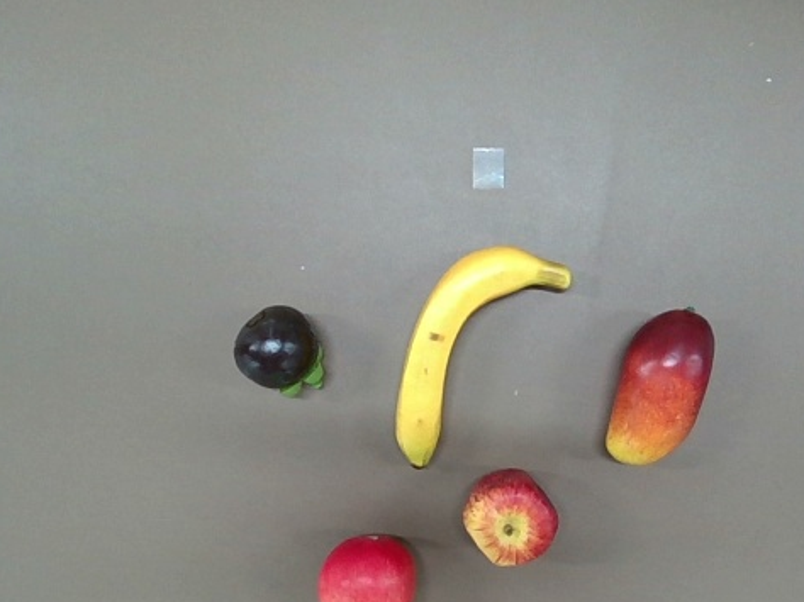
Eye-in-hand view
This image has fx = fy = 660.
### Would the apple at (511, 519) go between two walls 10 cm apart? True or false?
true

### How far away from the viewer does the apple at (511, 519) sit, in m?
0.48 m

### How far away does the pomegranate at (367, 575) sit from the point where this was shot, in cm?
49 cm

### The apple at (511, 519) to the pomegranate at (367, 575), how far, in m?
0.11 m

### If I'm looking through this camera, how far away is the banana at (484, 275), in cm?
47 cm

